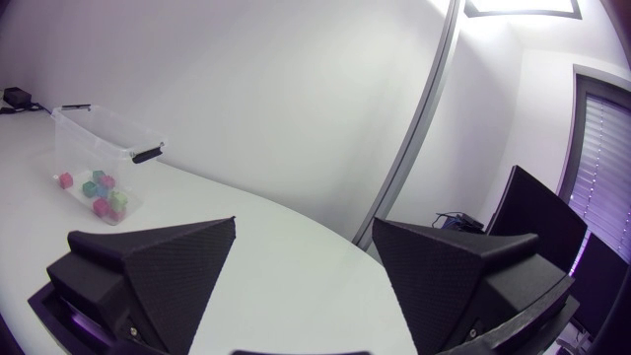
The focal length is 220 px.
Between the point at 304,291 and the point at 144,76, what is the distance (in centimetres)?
84.9

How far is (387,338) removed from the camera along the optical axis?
350 mm

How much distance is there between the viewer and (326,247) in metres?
0.678

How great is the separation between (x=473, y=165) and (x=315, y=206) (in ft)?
3.684

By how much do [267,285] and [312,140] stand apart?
0.576 m

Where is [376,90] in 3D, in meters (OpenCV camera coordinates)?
(0.290, -0.317, 0.869)

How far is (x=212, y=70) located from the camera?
681 millimetres

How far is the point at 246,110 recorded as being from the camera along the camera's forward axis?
76.0 cm

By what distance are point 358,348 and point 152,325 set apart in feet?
1.398

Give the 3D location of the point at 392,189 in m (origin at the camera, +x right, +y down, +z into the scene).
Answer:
(0.296, 0.081, 0.728)

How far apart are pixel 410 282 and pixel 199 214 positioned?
1.903ft

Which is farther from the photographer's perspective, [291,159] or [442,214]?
[442,214]

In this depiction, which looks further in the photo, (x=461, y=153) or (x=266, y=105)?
(x=461, y=153)

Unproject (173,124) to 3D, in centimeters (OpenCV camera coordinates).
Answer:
(-48.0, -14.9, 69.6)

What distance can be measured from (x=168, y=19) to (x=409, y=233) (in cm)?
90.9

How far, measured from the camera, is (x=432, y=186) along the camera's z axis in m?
1.126

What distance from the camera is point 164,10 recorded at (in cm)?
54.1

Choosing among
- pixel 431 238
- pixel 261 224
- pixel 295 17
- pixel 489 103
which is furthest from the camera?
pixel 489 103

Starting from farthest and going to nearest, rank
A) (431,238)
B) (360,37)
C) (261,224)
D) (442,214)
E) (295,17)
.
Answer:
(442,214)
(360,37)
(295,17)
(261,224)
(431,238)

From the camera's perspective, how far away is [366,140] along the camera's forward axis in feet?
3.034

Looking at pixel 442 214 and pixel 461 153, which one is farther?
pixel 461 153

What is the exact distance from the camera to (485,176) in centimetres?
129.4

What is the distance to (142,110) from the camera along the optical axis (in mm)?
643
